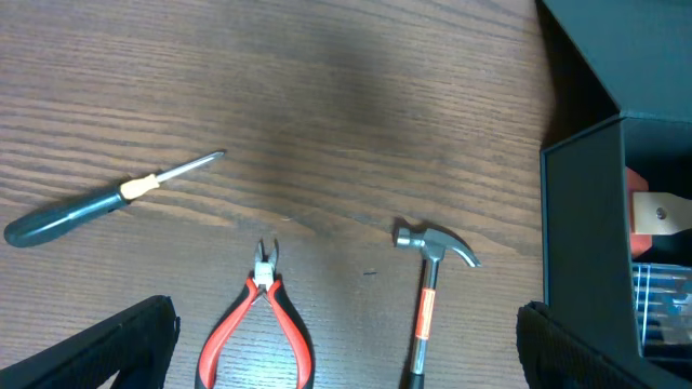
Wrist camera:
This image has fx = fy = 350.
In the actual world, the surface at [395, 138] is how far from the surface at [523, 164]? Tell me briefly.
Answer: Around 11.3 cm.
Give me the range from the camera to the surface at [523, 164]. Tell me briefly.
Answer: Around 29.6 cm.
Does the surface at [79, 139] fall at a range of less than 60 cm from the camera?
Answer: yes
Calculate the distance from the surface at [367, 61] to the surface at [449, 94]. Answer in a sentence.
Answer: That's roughly 7.6 cm.
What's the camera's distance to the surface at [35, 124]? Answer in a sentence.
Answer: That's 26.0 cm.
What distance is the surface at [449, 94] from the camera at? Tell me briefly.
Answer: About 30.0 cm from the camera.
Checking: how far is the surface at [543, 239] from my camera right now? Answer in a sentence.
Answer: Its depth is about 28.5 cm.
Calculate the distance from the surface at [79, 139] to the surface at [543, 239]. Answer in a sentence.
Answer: The distance is about 37.1 cm.
